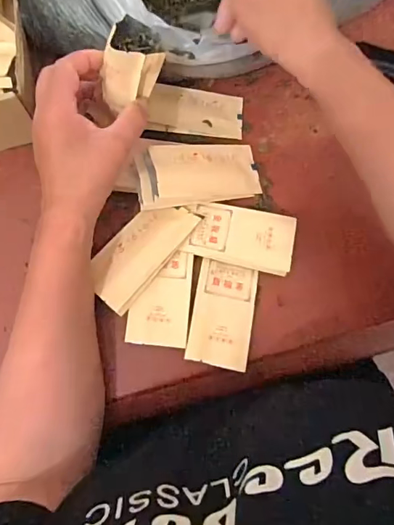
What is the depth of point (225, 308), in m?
0.376
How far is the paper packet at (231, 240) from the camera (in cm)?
39.4
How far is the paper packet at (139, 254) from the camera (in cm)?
39.1
